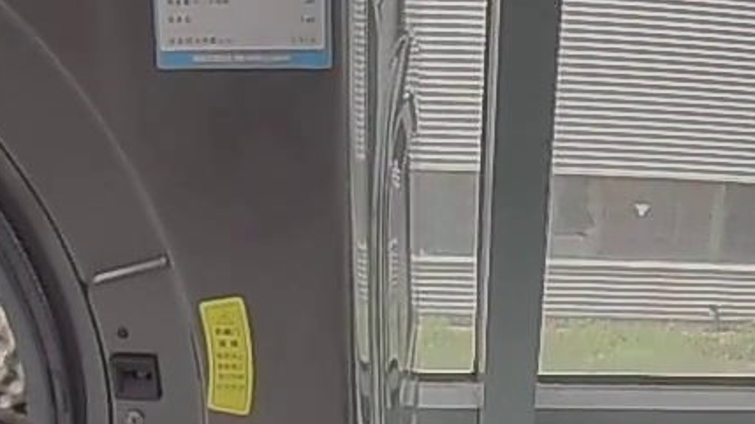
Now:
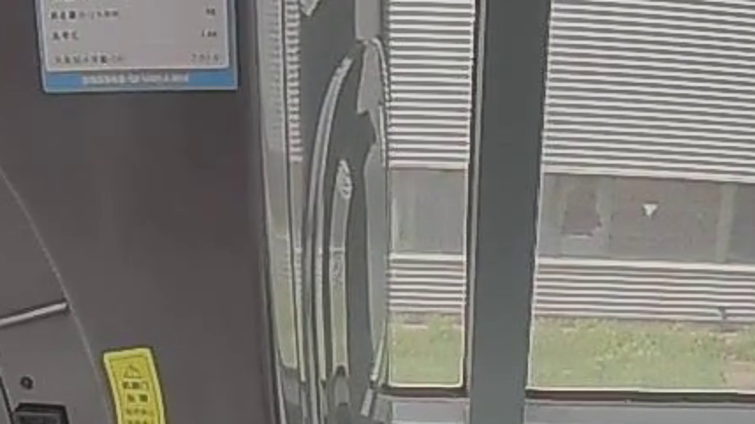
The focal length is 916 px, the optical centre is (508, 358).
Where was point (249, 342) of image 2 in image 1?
[331, 294]
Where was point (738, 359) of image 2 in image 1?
[731, 357]
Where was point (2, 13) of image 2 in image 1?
[126, 1]
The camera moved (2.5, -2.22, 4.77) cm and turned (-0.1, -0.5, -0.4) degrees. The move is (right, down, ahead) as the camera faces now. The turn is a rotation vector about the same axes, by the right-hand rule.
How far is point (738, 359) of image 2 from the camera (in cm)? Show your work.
Same point in image 1: (731, 357)
Lens distortion: small
Without the rotation = (731, 357) rotated by (0.1, 0.5, 0.4) degrees = (739, 357)
Disparity in y = 357 − 359 = -2 px, too small to triangulate
Depth by eye ≈ 126.1 cm
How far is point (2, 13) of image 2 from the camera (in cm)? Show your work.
Same point in image 1: (126, 1)
Lens distortion: too large to triangulate
Depth by eye ≈ 26.7 cm
